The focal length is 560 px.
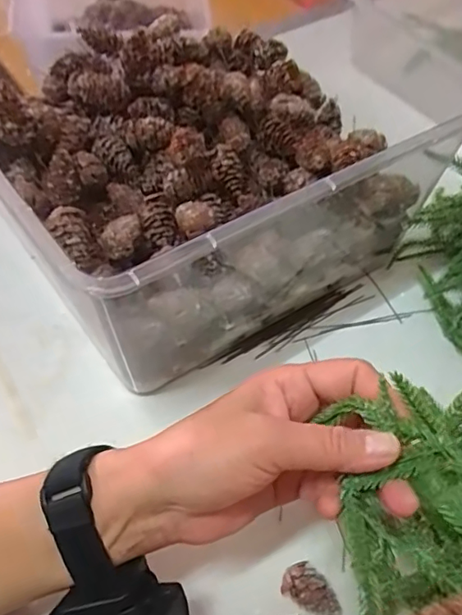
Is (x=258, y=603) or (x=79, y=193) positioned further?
(x=79, y=193)

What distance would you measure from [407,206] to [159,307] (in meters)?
0.213

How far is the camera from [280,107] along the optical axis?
0.446 m

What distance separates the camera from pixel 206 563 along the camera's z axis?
32.2cm

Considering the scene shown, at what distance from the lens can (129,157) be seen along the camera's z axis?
16.67 inches

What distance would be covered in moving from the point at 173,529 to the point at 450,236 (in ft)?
1.159

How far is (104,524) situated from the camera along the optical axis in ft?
0.810

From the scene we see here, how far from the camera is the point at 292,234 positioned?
1.297ft

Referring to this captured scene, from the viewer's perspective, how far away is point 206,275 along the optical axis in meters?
0.371

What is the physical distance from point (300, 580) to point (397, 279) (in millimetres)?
265

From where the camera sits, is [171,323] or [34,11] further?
[34,11]

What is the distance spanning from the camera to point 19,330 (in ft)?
1.372

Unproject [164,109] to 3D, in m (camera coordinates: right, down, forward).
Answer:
(-0.048, -0.142, 0.447)

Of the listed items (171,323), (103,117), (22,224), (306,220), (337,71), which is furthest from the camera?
(337,71)

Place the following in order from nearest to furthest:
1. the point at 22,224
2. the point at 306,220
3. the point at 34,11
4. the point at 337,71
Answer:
the point at 22,224
the point at 306,220
the point at 337,71
the point at 34,11

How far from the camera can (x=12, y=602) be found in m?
0.260

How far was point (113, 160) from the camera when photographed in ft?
1.385

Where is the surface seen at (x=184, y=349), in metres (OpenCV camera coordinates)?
(-0.031, 0.029, 0.375)

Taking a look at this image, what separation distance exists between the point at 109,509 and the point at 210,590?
10.8 cm

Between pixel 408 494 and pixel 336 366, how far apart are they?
0.068m

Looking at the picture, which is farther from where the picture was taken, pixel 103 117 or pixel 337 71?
pixel 337 71

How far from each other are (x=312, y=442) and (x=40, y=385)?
0.234 m

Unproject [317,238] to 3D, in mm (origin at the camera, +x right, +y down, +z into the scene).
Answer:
(59, -45, 392)
